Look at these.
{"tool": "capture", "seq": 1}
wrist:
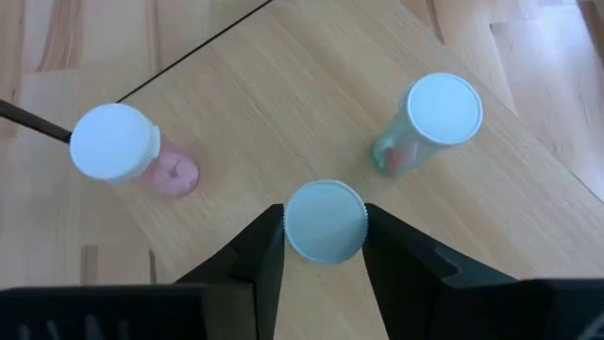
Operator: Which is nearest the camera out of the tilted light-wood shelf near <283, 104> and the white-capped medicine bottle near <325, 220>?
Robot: The white-capped medicine bottle
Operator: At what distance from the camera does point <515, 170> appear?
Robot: 16.0 centimeters
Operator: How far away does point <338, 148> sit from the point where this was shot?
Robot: 16.2 centimeters
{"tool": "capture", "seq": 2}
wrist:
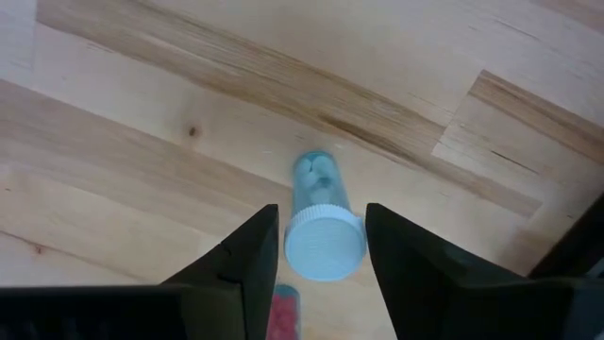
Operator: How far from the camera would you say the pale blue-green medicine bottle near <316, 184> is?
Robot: 12.3 centimeters
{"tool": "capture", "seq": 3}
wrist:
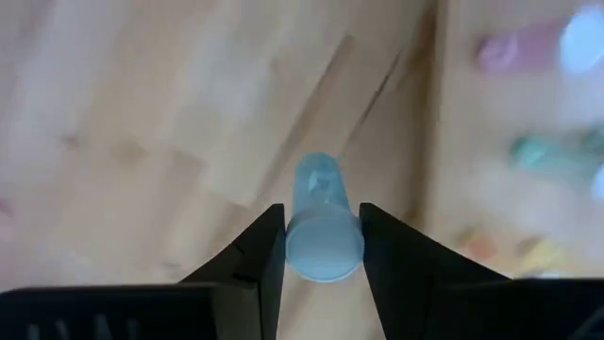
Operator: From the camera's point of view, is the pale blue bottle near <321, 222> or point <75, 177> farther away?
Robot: Point <75, 177>
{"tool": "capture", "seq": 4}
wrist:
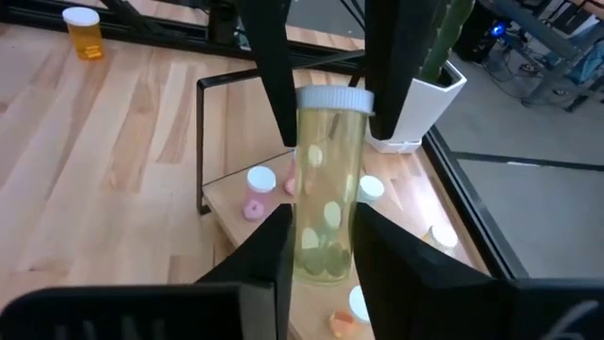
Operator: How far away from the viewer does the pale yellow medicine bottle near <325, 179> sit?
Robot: 9.2 centimeters
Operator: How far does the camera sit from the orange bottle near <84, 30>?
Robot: 45.2 centimeters
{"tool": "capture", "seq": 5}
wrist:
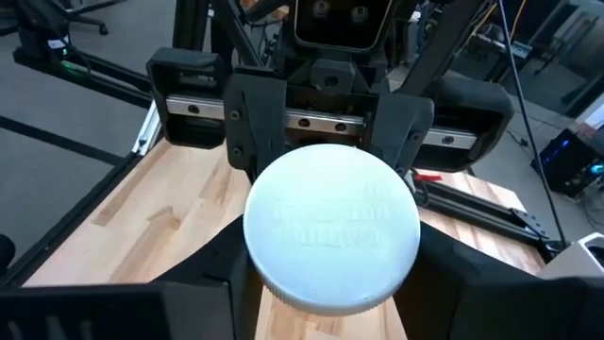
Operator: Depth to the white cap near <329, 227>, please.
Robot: 7.3 centimeters
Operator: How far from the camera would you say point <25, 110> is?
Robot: 158.5 centimeters
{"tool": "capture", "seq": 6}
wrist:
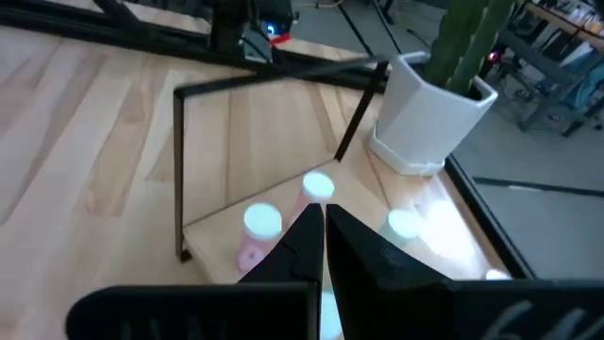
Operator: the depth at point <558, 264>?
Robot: 168.8 centimeters
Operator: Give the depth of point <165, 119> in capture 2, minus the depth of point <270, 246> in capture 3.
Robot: 7.1 centimeters
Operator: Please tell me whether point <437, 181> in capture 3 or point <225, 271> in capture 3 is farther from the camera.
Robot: Point <437, 181> in capture 3
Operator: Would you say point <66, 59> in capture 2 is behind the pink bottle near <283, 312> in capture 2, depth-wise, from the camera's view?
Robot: No
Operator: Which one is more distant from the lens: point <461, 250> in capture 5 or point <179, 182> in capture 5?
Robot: Point <179, 182> in capture 5
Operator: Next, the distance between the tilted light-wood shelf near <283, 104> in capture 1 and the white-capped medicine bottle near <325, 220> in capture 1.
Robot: 9.2 centimeters
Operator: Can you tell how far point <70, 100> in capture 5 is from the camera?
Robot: 174.8 centimeters
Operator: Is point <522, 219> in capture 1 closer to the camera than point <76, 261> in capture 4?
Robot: Yes
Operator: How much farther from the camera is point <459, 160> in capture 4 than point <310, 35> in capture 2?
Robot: 189.2 centimeters
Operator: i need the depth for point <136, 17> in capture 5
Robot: 267.3 centimeters
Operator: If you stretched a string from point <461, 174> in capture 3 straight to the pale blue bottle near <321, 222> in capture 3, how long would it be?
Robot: 16.5 centimeters
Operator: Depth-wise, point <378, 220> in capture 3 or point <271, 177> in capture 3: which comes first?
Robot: Point <378, 220> in capture 3
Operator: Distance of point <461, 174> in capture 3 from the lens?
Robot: 21.6 centimeters
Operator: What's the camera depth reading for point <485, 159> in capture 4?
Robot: 209.8 centimeters
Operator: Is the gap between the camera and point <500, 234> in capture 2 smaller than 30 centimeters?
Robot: Yes
